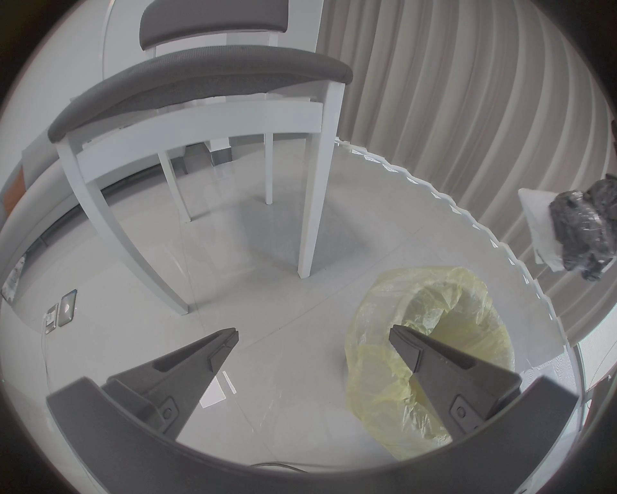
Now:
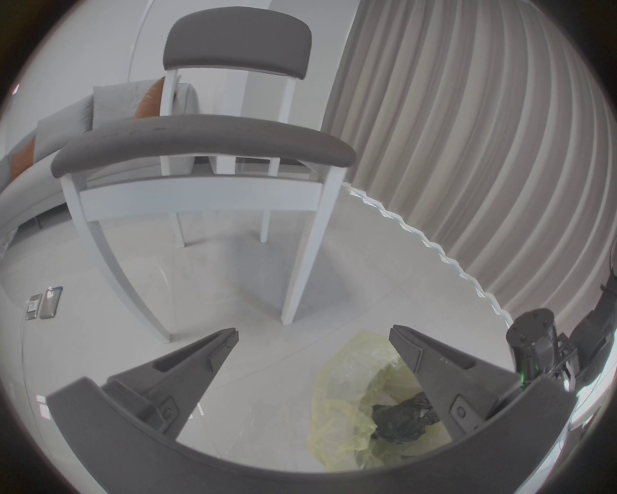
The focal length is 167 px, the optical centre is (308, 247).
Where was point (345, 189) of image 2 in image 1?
[345, 147]
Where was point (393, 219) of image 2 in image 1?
[398, 172]
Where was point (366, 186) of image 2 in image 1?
[366, 142]
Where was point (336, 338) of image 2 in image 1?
[356, 286]
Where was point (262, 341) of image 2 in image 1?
[281, 297]
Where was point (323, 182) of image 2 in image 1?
[323, 102]
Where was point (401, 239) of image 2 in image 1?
[409, 190]
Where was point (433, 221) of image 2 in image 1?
[440, 171]
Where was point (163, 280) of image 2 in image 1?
[174, 256]
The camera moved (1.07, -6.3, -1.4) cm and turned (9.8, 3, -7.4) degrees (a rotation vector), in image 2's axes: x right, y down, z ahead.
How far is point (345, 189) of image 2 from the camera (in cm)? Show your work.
Match in image 1: (345, 147)
Lens distortion: too large to triangulate
Depth by eye ≈ 165.4 cm
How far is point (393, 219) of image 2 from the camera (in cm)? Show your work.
Match in image 1: (398, 172)
Lens distortion: too large to triangulate
Depth by eye ≈ 134.6 cm
